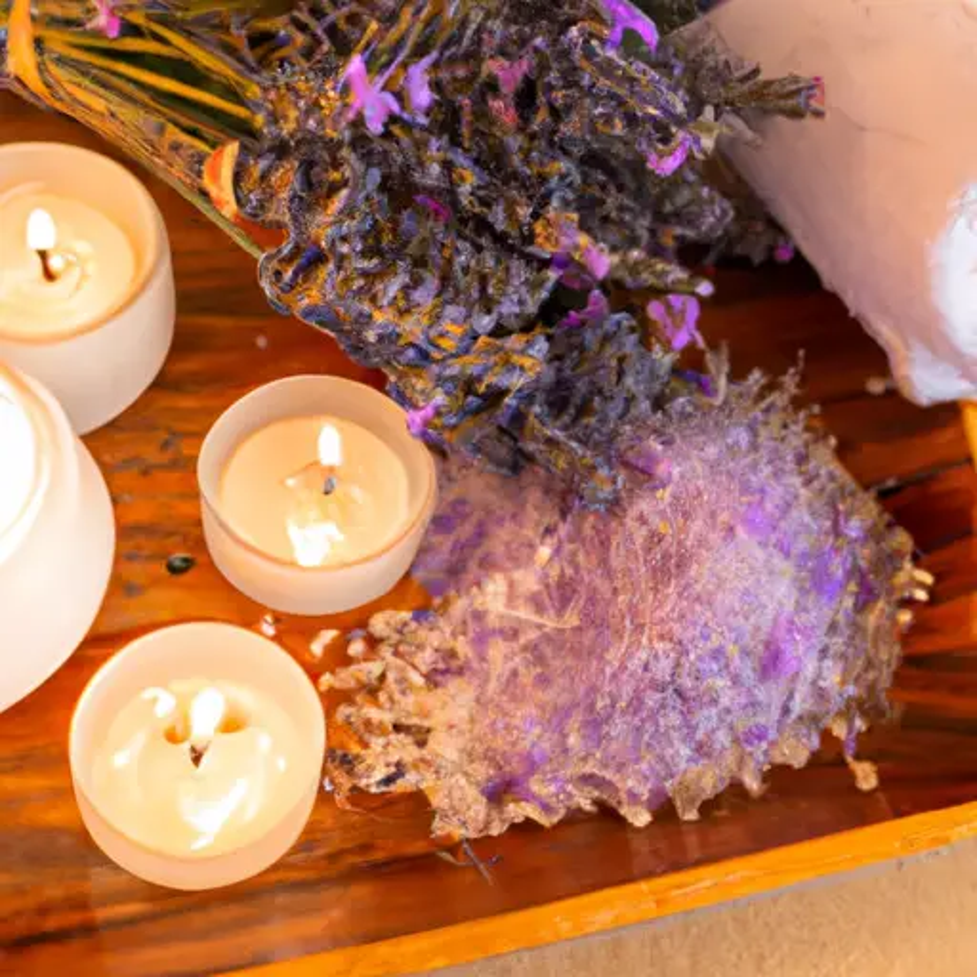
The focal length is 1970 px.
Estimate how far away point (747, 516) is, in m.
0.318
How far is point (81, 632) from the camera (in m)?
0.309
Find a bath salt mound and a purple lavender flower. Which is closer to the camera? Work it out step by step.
Bath salt mound: at (634, 630), depth ≈ 31.1 cm
Purple lavender flower: at (369, 98), depth ≈ 27.2 cm
Depths: 27.2 < 31.1
Closer to the camera: purple lavender flower
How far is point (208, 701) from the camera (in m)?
0.304
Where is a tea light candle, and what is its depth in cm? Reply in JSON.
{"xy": [197, 754], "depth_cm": 30.3}
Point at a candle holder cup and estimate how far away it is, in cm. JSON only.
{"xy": [218, 666], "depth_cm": 30.8}
